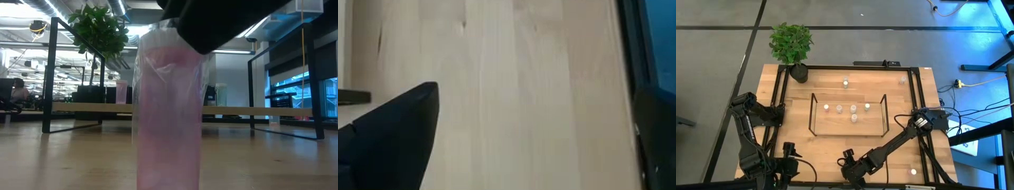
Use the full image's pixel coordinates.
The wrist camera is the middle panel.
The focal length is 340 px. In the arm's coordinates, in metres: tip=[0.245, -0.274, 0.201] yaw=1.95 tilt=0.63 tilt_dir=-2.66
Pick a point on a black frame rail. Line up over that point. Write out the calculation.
Black frame rail: pixel (627, 10)
Where the gripper would land: (535, 129)
Error right in the image ≈ 0.090 m
Error up in the image ≈ 0.106 m
Image right, in the arm's axes = (cos(yaw), sin(yaw)) = (cos(1.95), sin(1.95)) = (-0.370, 0.929)
Image up, in the arm's axes = (-sin(yaw), cos(yaw)) = (-0.929, -0.370)
Move = error right × image right + error up × image up = 0.090 × (-0.370, 0.929) + 0.106 × (-0.929, -0.370) = (-0.132, 0.044) m
Target = tip + move = (0.245, -0.274) + (-0.132, 0.044) = (0.113, -0.230) m
Distance to move = √((-0.132)² + 0.044²) = 0.139 m
Already lined up (within 0.02 m)? 0.139 ≥ 0.02, so no
